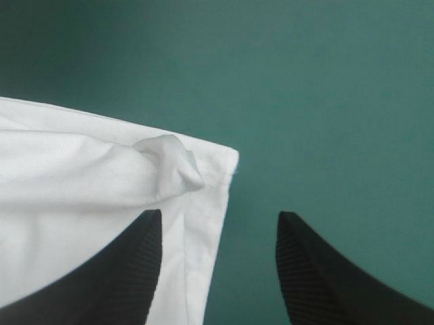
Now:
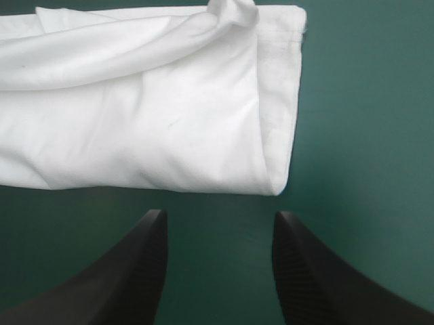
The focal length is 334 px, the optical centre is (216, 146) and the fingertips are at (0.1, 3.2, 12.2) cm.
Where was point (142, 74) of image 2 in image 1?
[37, 214]
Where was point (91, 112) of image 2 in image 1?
out of view
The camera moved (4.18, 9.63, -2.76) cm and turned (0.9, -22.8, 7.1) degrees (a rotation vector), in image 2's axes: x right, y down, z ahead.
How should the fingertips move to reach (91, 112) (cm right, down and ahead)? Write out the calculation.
Match in image 1: out of view, so can't triangulate
Depth ≈ 25.4 cm
Right of the camera = (x − centre x) × depth / focal length = (91 − 216) × 25.4 / 334 = -9.5 cm
Down from the camera = (y − centre y) × depth / focal length = (112 − 146) × 25.4 / 334 = -2.6 cm
From the fingertips = (right, down, depth) − fingertips = (-9.5, -2.6, 25.4) − (0.1, 3.2, 12.2) = (-9.6, -5.8, 13.2) cm
Is that point where the fingertips would close? no
